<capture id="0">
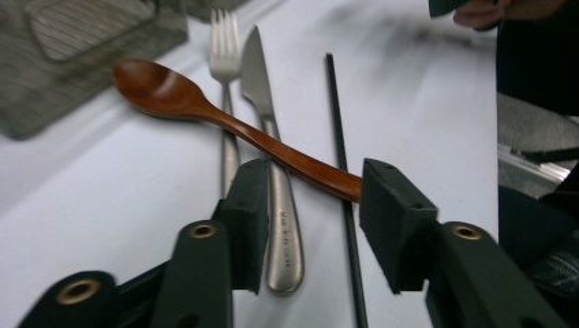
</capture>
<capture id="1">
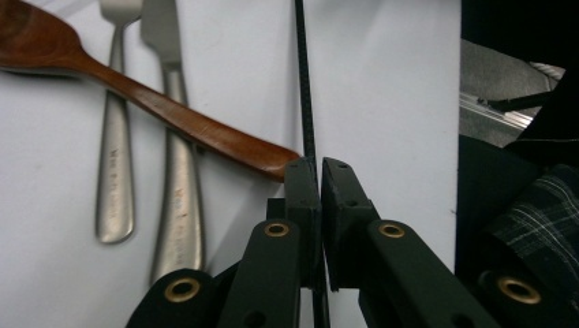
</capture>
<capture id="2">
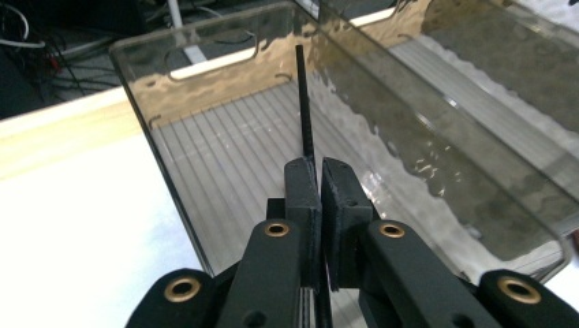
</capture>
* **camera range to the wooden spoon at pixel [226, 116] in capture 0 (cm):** 18.1
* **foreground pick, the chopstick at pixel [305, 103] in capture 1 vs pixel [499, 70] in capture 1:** chopstick at pixel [305, 103] in capture 1
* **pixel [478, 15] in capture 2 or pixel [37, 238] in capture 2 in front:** pixel [37, 238] in capture 2
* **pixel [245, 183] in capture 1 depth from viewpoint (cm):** 13.0
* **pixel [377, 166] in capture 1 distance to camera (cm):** 14.8
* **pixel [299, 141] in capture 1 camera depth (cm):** 14.8
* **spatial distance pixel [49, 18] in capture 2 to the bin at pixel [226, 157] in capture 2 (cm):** 147.8
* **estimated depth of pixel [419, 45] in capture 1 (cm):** 21.1
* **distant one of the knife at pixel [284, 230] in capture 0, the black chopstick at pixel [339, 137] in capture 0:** black chopstick
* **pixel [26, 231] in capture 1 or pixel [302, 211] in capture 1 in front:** pixel [302, 211] in capture 1
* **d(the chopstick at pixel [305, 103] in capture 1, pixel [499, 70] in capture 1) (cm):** 158.1
